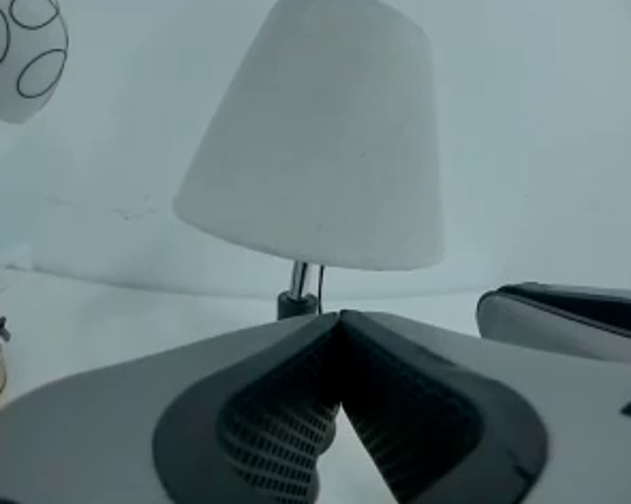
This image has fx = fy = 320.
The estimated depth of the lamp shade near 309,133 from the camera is 160 mm.
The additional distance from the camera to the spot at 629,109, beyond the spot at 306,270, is 554 mm.
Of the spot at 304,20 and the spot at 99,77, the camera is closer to the spot at 304,20.
